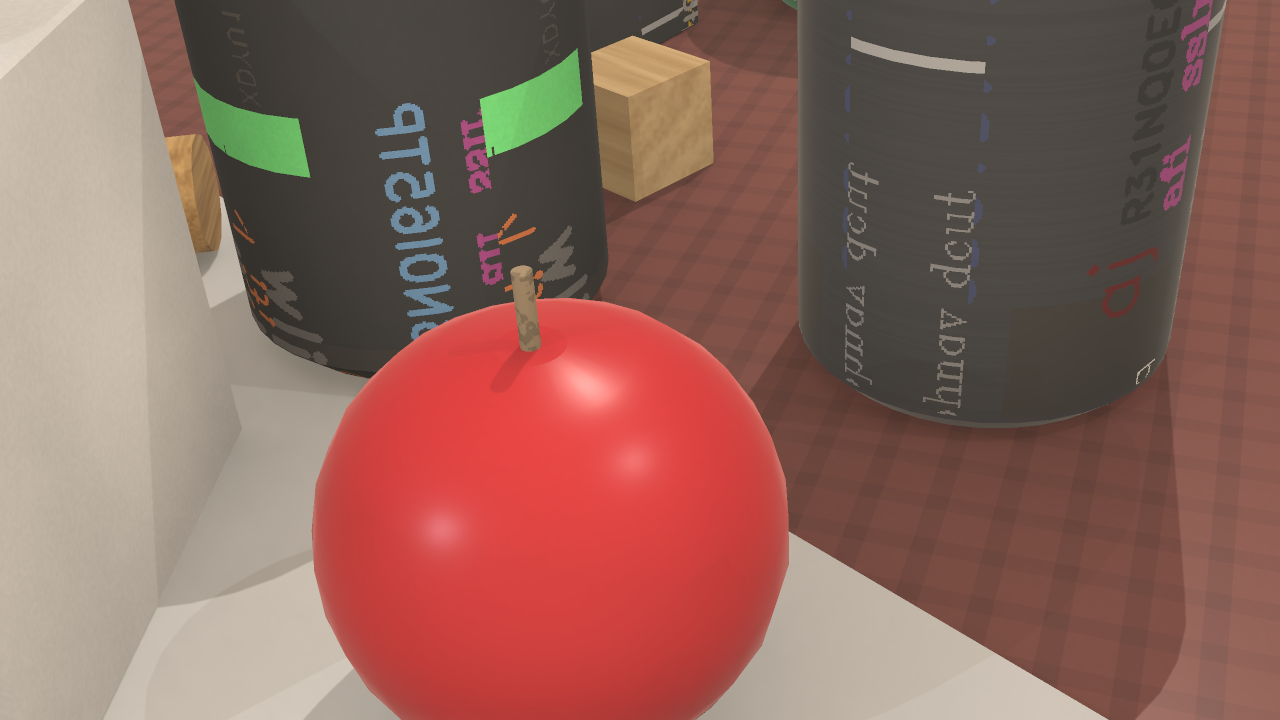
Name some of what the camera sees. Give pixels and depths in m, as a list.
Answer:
- block (651,116): 0.315 m

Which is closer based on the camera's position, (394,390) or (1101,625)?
(394,390)

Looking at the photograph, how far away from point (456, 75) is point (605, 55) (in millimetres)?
102

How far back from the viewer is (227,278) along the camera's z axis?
0.30 m

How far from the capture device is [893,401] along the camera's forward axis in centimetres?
24.5

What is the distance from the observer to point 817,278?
0.817 feet

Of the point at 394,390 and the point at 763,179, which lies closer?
the point at 394,390

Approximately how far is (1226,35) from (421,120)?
24.2cm

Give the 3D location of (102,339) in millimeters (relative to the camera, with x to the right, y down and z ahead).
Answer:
(-75, -3, 202)

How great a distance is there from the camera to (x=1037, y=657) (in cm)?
20.2

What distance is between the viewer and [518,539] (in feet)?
0.51

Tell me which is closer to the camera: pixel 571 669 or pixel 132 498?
pixel 571 669

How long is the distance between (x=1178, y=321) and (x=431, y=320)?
136mm

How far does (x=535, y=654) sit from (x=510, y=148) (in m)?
0.11

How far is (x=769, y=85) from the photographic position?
1.214ft

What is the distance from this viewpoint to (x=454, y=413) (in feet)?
0.54

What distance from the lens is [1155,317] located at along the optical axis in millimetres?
240

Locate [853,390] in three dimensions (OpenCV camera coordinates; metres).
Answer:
(0.038, 0.005, 0.257)
